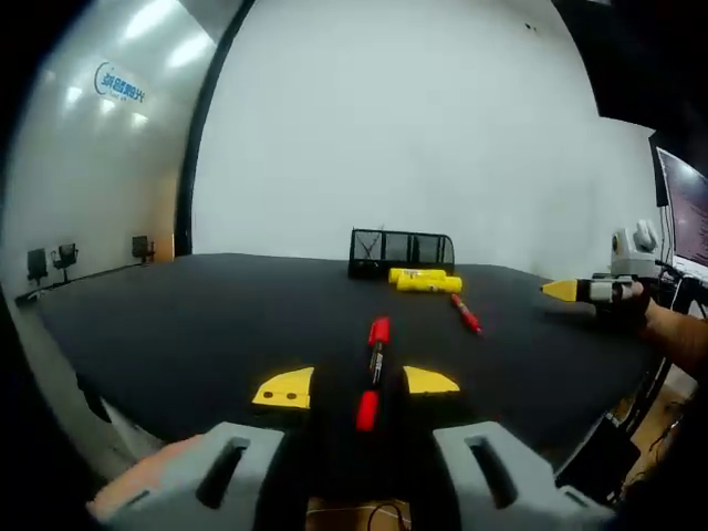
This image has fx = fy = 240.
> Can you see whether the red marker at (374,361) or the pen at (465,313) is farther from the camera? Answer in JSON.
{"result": "pen"}
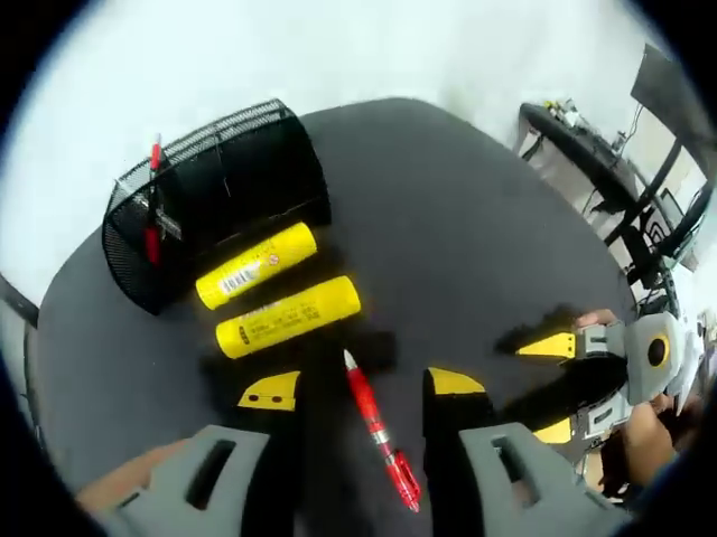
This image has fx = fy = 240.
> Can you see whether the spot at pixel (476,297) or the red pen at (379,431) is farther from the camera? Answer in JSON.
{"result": "spot at pixel (476,297)"}
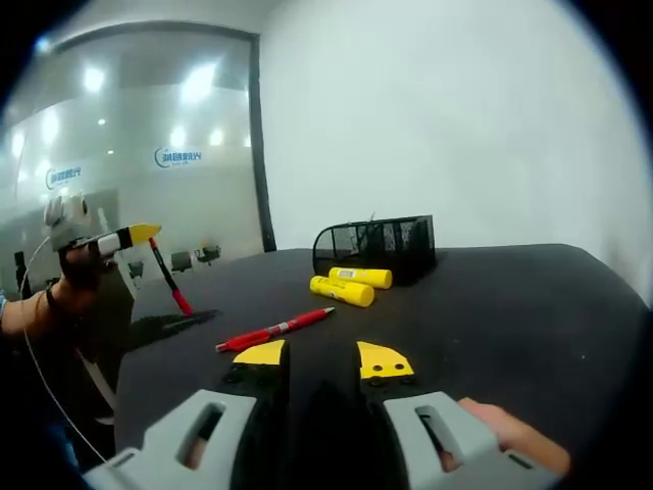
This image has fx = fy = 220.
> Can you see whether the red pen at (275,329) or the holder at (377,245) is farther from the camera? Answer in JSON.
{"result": "holder"}
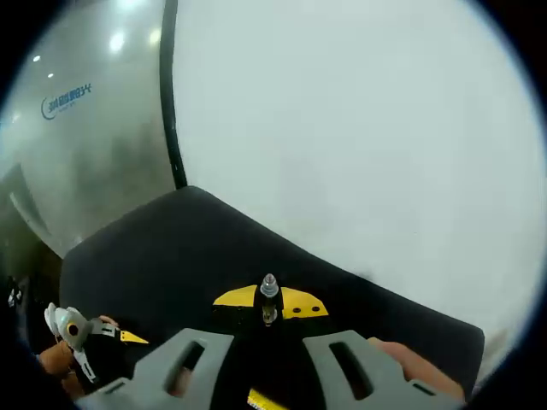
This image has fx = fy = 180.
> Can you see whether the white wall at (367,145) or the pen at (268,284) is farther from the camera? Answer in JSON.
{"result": "white wall"}
